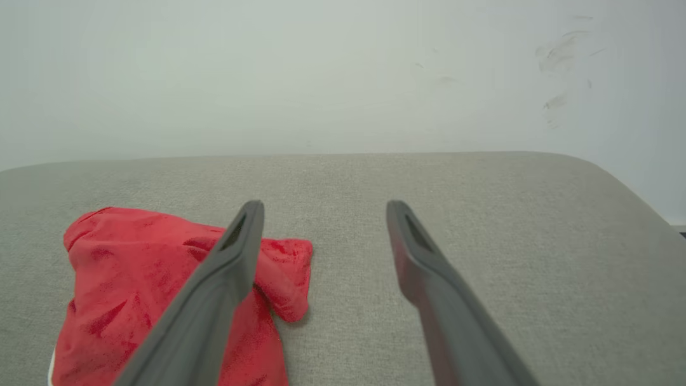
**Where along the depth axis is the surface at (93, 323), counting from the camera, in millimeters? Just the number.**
160

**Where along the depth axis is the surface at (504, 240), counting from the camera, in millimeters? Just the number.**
321

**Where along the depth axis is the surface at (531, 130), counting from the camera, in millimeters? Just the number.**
623

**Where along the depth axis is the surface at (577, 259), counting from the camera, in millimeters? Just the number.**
301

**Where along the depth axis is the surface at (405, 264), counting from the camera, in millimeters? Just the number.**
86

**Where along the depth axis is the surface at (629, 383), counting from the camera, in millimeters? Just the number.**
213

